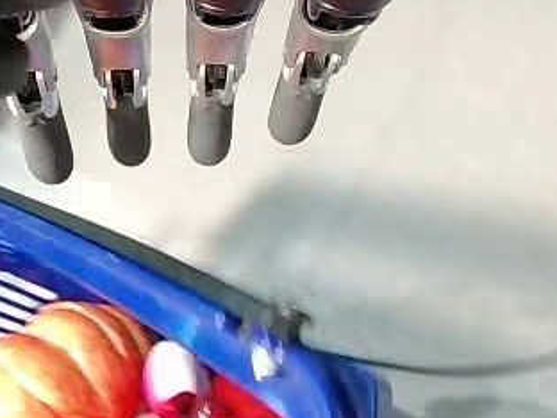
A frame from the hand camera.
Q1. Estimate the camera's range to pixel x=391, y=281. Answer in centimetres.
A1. 71.2 centimetres

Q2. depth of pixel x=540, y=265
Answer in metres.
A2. 0.649 metres

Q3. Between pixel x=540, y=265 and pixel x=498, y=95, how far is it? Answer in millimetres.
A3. 240 millimetres

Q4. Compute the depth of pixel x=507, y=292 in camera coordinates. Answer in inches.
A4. 25.5 inches

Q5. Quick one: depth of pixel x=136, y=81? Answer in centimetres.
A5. 15.6 centimetres

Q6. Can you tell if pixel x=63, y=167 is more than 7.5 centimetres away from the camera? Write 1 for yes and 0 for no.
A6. 1

